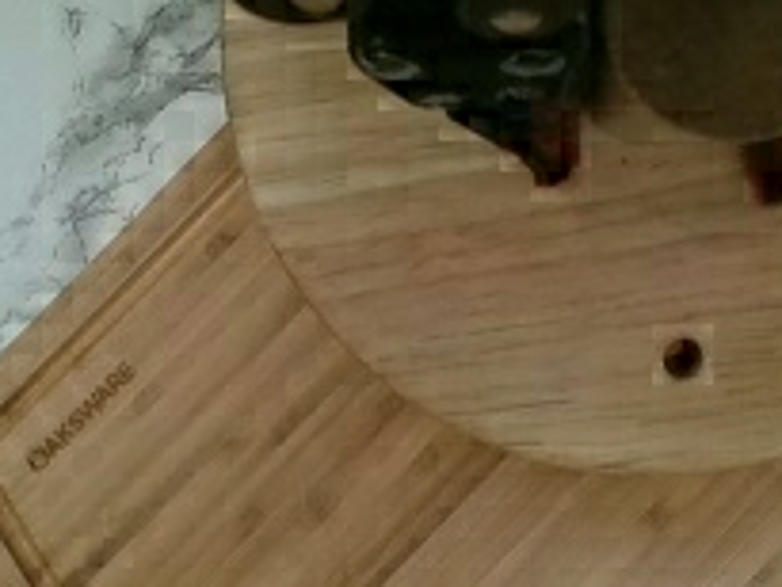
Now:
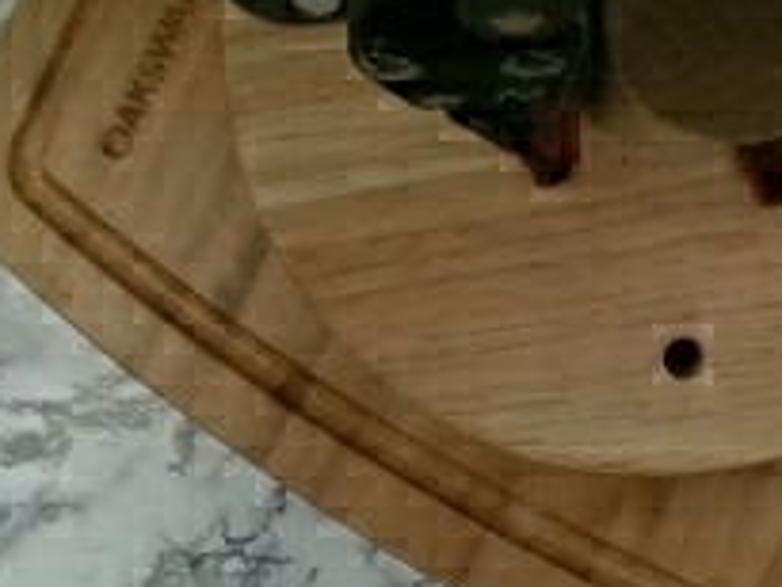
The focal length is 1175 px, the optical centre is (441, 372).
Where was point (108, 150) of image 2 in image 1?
[32, 464]
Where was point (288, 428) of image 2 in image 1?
out of view
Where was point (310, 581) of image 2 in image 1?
out of view
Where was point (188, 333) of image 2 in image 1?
out of view
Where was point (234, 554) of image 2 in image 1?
out of view
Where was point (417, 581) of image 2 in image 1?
out of view
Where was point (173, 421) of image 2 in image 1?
out of view
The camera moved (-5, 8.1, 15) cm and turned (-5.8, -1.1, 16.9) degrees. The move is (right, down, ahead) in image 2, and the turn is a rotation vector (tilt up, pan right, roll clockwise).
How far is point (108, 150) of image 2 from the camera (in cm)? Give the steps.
Match in image 1: (32, 464)
Lens distortion: small
Corrected for the turn = (32, 464) rotated by (5.8, 1.1, -16.9) degrees = (86, 456)
Disparity in y = 456 - 150 = 306 px
Pixels from centre = 456 - 372 = 84 px
Depth = (focal length × move down - pixels from centre × move ahead) / disparity = (1175 × 8.1 - 84 × 15) / 306 = (9517.5 - 1260) / 306 = 8257.5 / 306 = 27.0 cm
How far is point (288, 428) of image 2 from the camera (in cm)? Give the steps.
Match in image 1: out of view, so can't triangulate
Depth ≈ 26.0 cm
